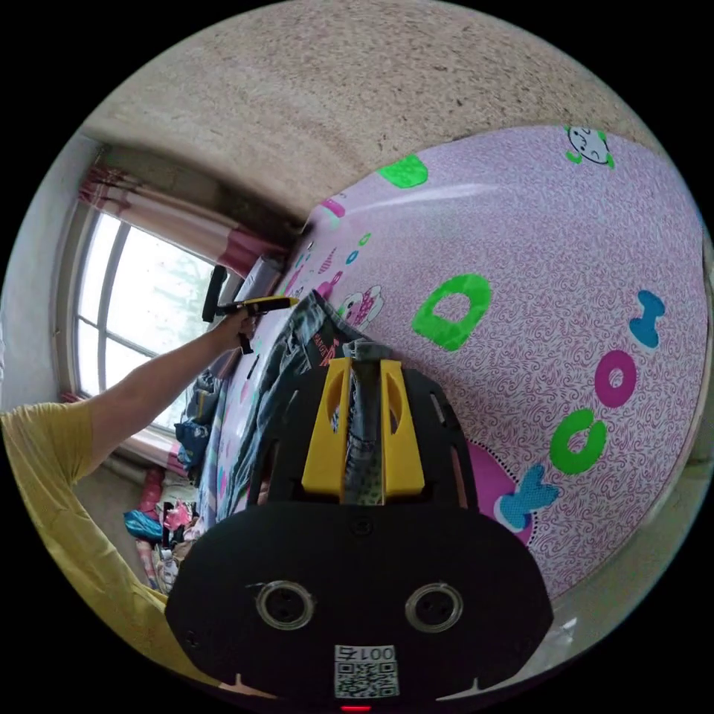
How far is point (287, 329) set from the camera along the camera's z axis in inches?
24.17

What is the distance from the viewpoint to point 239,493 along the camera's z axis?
0.637 m

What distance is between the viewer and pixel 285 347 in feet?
2.005
